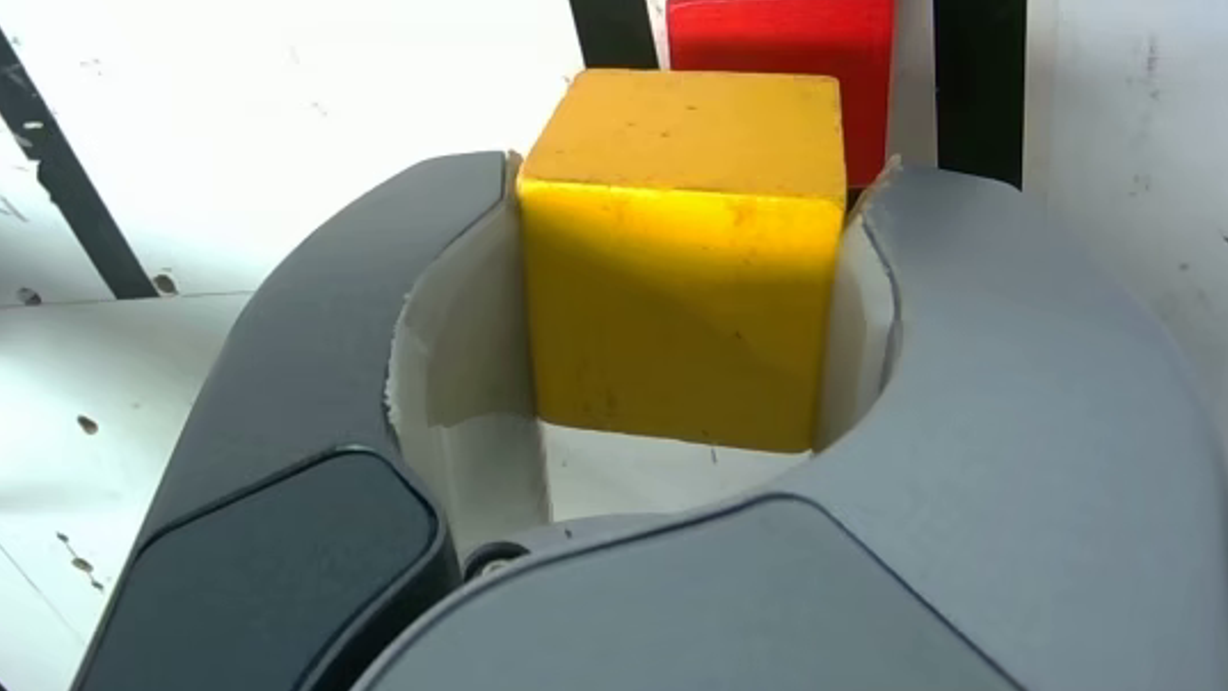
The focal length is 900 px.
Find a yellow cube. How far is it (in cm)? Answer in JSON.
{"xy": [682, 195], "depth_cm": 10.3}
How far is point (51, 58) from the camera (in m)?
0.264
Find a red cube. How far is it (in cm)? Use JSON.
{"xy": [799, 5], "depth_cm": 15.8}
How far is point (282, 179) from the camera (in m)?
0.267
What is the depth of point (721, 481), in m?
0.286
